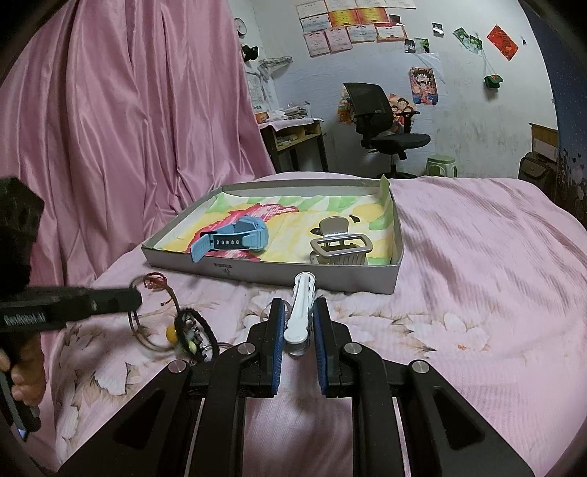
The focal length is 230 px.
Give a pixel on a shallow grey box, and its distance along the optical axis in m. <348, 279>, 0.202 meters
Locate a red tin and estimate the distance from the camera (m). I can't tell, because I don't see any red tin.
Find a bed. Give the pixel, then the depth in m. <477, 294>, 0.161 meters
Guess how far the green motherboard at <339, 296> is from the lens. I can't see the green motherboard here.
